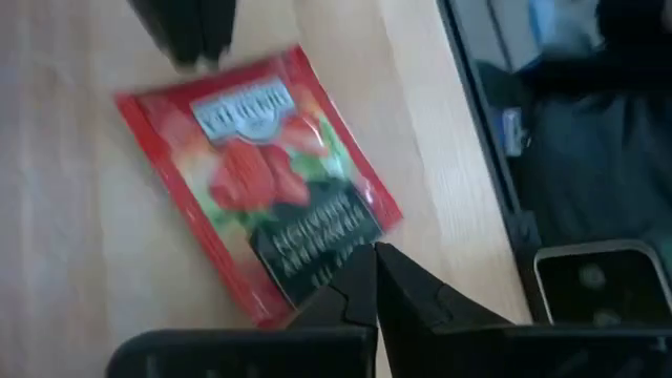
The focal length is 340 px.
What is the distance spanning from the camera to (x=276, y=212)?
0.360 ft

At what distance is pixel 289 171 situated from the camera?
115 mm

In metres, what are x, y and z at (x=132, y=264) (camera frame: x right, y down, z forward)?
(-0.054, 0.019, 0.088)

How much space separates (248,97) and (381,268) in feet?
0.236

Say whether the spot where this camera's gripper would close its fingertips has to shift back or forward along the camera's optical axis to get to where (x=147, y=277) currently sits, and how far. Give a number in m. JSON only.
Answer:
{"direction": "back", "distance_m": 0.020}

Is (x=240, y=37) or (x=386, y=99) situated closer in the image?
(x=240, y=37)

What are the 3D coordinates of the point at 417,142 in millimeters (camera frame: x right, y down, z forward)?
(34, -22, 149)

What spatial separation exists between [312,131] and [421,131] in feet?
0.178

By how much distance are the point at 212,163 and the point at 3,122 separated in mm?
49

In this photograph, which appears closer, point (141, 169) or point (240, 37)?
point (141, 169)

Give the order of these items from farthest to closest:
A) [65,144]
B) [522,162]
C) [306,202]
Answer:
[522,162] > [306,202] > [65,144]

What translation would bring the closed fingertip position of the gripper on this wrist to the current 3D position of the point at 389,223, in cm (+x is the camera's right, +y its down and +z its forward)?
(0.9, -0.7, 2.0)

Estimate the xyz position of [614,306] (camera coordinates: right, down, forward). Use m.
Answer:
(0.107, 0.044, 0.130)

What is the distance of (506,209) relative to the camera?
16.6cm

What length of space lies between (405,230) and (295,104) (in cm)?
6.4

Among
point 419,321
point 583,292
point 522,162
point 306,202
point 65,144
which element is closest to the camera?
point 419,321

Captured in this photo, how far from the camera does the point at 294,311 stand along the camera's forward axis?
0.345 ft

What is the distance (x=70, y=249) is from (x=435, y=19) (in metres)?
0.182

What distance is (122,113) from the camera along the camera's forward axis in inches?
3.76

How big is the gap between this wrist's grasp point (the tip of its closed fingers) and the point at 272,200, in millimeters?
36

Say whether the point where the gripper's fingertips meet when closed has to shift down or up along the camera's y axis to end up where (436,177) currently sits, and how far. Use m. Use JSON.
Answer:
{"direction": "up", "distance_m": 0.026}

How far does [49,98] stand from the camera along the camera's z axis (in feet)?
0.290

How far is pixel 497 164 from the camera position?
171 mm

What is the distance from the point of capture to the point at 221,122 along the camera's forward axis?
0.355ft

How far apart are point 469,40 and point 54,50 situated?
0.184 metres

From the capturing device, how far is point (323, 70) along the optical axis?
0.134 m

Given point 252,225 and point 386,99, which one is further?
point 386,99
